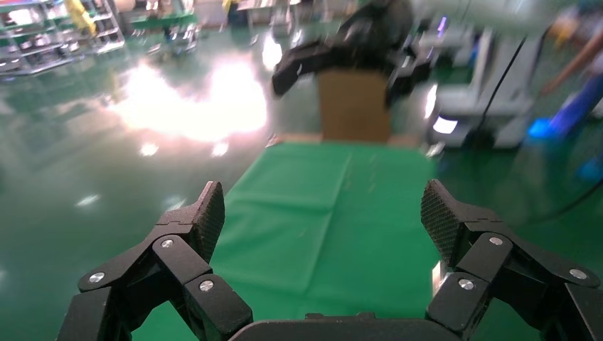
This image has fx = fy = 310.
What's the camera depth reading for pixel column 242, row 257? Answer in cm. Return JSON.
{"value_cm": 65.2}
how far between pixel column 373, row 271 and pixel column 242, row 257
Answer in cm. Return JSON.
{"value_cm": 27.0}
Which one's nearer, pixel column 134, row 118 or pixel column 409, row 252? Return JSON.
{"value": "pixel column 409, row 252"}
